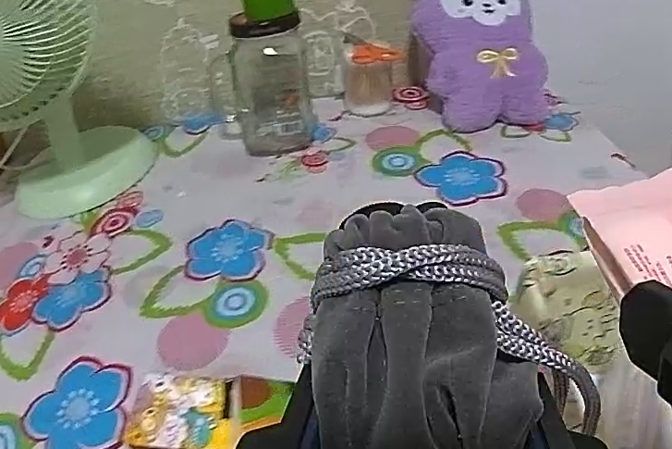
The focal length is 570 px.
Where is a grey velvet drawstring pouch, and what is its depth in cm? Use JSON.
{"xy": [412, 376], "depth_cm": 9.6}
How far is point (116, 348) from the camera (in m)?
0.351
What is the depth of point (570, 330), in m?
0.286
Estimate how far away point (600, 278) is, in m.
0.270
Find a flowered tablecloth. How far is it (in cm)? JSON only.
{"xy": [79, 311], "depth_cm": 37.9}
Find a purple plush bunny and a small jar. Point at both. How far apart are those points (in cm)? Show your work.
Purple plush bunny: at (482, 43), depth ≈ 56.7 cm
Small jar: at (367, 75), depth ≈ 59.6 cm
Offset in the image plane ≈ 12.4 cm
Depth offset = 59.6 − 56.7 = 2.9 cm
Distance = √(offset in the image plane² + depth offset²) = √(12.4² + 2.9²) = 12.7 cm
